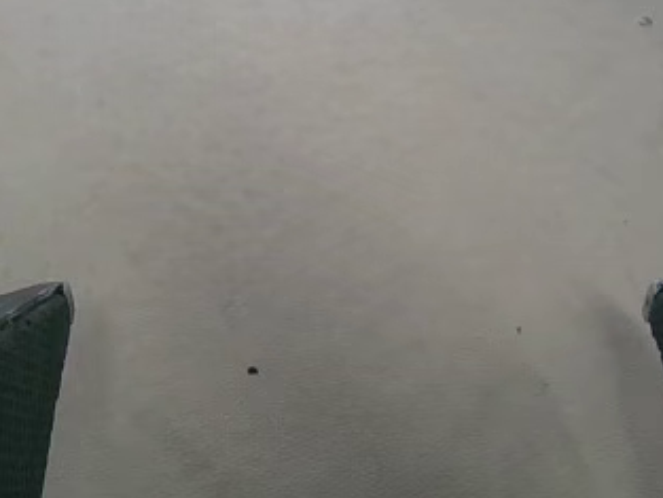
Does the camera see the point at (176, 365) at a greater distance than the point at (9, 183)? True or false?
false
Which is nearer to the camera, would you say: the point at (450, 68) or the point at (515, 314)?
point at (515, 314)
How far does the point at (49, 56) lie from the point of view of this shot in centimeters?
14.9
How far into the scene is the point at (170, 202), counting from the camera in centimeters?
12.7
So how far away from us is the point at (66, 232) in this picture in centimeters?
12.4
